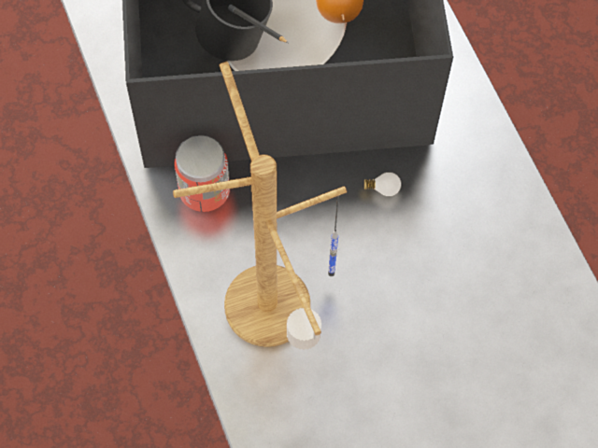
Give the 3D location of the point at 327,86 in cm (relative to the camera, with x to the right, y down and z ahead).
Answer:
(3.6, -17.2, 154.3)

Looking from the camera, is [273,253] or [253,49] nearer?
[273,253]

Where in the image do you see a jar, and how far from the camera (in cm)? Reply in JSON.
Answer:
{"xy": [202, 169], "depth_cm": 157.7}

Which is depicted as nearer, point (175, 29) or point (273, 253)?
point (273, 253)

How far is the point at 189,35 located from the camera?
177.8 cm

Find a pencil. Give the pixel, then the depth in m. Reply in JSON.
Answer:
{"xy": [256, 23], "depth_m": 1.621}

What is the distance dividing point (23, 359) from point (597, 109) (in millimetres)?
1290

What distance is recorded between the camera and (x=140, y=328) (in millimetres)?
2403

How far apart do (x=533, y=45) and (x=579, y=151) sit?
0.898ft

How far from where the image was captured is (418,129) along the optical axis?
166.6 cm

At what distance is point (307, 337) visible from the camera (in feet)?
4.22

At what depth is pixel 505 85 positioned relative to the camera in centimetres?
264.8

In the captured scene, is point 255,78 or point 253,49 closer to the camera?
point 255,78

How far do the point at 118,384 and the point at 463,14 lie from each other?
3.629 ft

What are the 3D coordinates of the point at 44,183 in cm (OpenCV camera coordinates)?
(-52.1, -8.3, 253.5)

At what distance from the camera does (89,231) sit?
2.49 meters

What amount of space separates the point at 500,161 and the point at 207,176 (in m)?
0.41

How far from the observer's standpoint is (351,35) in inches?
70.13

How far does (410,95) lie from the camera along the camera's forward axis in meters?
1.58
